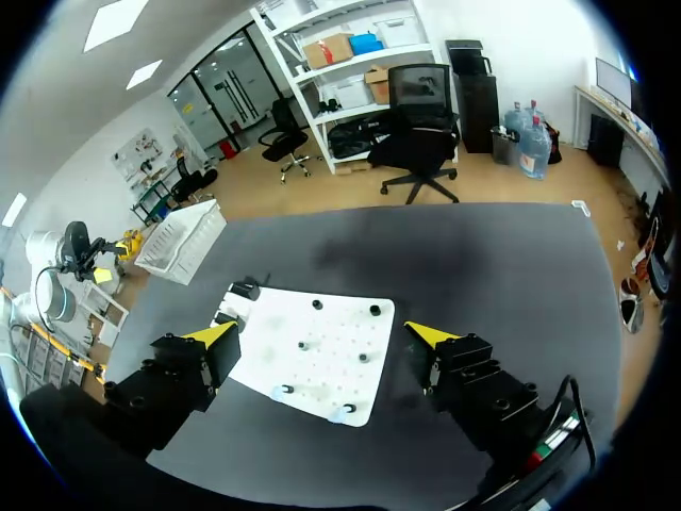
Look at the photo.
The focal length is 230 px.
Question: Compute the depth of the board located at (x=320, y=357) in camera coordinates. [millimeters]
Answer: 252

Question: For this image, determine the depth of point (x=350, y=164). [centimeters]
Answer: 202.3

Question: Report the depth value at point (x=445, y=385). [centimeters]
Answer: 6.2

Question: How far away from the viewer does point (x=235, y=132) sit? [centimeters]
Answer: 391.1

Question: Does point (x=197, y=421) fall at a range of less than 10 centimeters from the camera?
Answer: nope

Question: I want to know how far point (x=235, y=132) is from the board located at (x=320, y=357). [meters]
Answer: 4.811

